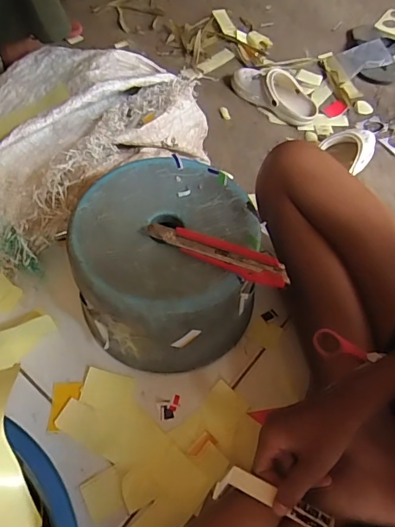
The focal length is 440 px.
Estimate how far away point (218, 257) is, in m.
0.481
